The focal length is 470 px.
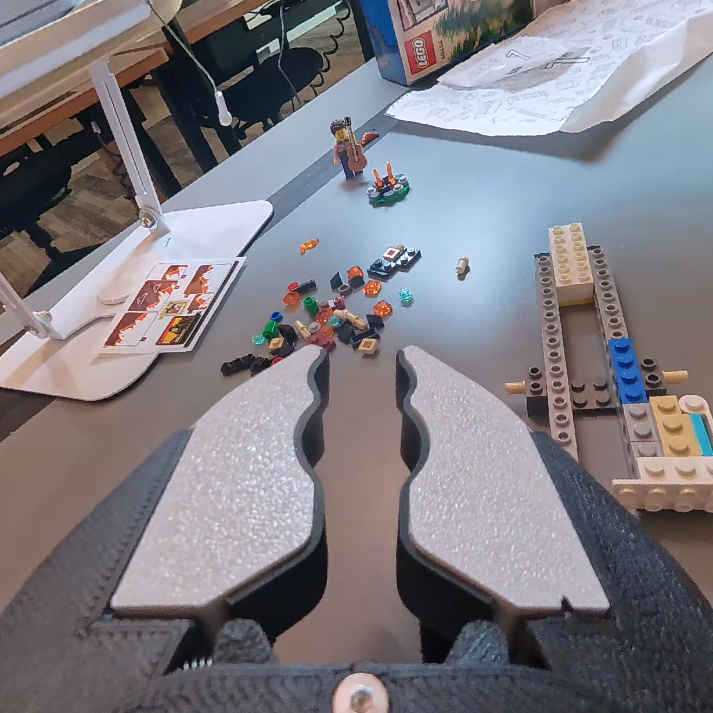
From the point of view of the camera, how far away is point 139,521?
74 millimetres

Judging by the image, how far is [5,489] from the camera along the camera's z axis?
26.8cm

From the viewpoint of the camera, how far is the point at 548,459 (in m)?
0.087

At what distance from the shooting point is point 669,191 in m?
0.260

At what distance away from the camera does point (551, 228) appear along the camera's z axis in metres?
0.252

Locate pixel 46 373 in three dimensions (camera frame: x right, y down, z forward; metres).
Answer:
(-0.218, 0.013, 0.335)

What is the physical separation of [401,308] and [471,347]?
0.177 feet

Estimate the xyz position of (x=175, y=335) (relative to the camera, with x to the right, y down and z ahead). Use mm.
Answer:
(-120, -13, 315)

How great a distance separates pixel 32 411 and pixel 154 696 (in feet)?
1.084

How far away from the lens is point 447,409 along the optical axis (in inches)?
3.94

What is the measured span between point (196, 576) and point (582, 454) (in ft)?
0.496

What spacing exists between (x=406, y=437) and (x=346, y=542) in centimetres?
9.0

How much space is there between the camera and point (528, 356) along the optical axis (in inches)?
8.39

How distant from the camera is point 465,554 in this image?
0.224 feet

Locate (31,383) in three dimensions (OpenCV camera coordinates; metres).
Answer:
(-0.228, 0.020, 0.333)

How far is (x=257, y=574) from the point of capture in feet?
0.215
